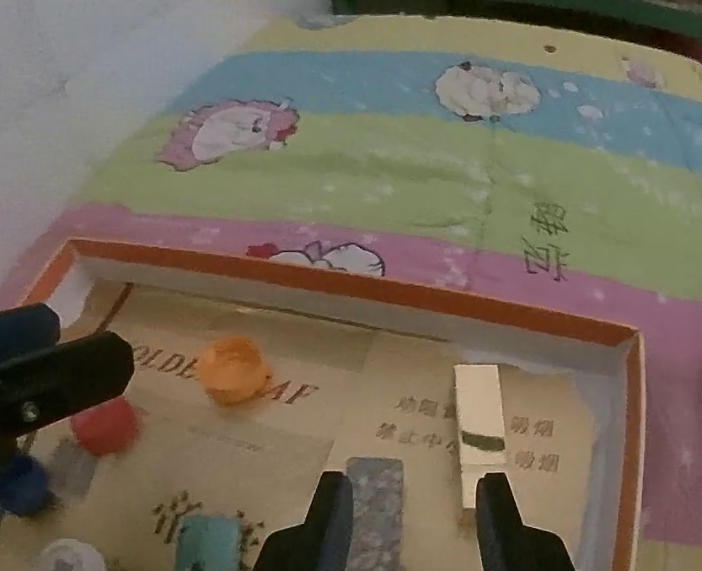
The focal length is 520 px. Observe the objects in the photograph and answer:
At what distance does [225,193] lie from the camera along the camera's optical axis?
331 millimetres

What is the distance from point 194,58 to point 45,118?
19.3cm

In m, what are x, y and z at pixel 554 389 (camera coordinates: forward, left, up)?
(0.201, -0.084, -0.042)

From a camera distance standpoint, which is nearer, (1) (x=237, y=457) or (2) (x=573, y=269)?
(1) (x=237, y=457)

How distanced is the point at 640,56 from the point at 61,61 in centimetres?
52.7

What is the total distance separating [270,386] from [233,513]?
59 millimetres

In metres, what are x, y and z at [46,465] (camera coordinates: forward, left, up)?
(0.205, 0.147, -0.078)

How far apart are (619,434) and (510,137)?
23.2 centimetres

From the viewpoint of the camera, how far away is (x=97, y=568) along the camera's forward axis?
0.549 feet

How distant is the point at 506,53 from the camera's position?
439mm

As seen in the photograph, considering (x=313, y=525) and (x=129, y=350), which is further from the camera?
(x=129, y=350)

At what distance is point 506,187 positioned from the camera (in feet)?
0.983

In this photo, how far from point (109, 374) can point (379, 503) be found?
0.094m

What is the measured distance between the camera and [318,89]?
1.377ft

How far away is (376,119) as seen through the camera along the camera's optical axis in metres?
0.370

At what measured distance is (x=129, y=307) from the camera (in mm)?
271

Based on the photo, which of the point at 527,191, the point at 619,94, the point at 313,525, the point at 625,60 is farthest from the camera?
the point at 625,60

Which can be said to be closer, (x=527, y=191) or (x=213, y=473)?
(x=213, y=473)

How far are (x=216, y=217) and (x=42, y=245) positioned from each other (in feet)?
0.492

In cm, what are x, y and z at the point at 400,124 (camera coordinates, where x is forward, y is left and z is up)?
(36.2, -3.3, 11.7)

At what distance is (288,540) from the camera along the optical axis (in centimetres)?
9.2

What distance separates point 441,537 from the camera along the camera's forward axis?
0.552 ft

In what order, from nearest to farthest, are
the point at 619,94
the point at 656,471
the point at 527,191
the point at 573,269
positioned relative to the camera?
the point at 656,471 → the point at 573,269 → the point at 527,191 → the point at 619,94
